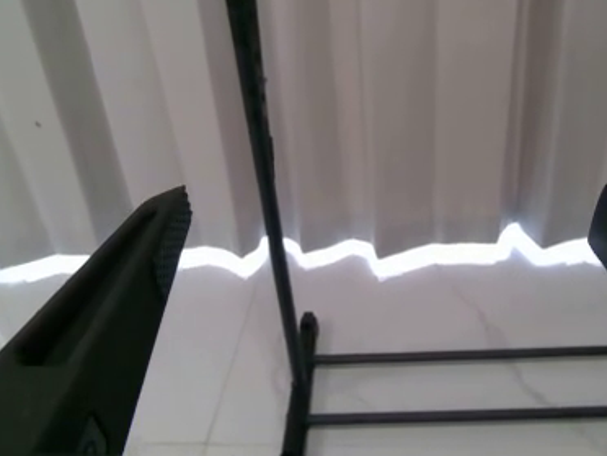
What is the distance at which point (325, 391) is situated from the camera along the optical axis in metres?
1.009

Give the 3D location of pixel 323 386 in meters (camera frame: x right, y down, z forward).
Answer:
(0.040, 0.303, 1.021)

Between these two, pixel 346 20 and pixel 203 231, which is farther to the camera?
pixel 203 231

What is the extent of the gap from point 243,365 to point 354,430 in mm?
277

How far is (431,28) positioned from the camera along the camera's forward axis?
1.081 meters

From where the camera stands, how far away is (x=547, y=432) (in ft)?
2.879

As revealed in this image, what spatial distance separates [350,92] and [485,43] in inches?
12.09

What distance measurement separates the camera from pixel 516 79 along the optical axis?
1113 millimetres

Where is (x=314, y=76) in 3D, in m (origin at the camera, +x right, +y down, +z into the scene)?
(0.024, -0.336, 1.177)

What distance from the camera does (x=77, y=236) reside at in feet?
4.718

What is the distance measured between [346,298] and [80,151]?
2.401 feet

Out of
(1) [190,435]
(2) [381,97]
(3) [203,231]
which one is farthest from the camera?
(3) [203,231]

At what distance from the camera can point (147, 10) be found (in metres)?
1.126

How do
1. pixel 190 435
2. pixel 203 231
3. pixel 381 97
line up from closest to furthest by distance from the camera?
1. pixel 190 435
2. pixel 381 97
3. pixel 203 231

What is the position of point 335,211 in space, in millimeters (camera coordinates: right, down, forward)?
(81, -40, 1338)

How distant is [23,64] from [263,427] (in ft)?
3.083

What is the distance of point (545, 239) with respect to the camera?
4.181 feet

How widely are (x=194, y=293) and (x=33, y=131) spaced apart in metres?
0.538

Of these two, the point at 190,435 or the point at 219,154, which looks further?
the point at 219,154

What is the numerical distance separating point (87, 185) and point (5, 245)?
31.0 centimetres

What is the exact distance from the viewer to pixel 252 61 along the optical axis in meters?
0.642

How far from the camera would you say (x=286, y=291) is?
87.0cm

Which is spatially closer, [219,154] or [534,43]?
[534,43]
